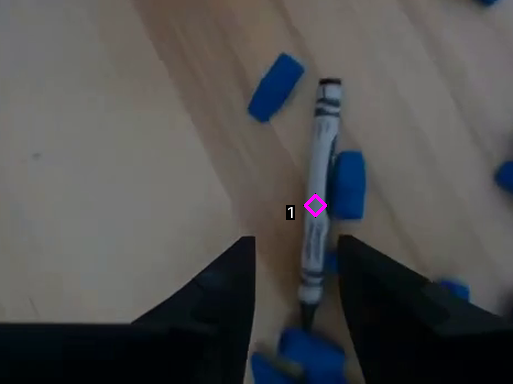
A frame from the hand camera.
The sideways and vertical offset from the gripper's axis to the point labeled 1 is 1 centimetre right and 1 centimetre up.
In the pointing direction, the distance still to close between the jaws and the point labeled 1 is 2 centimetres.
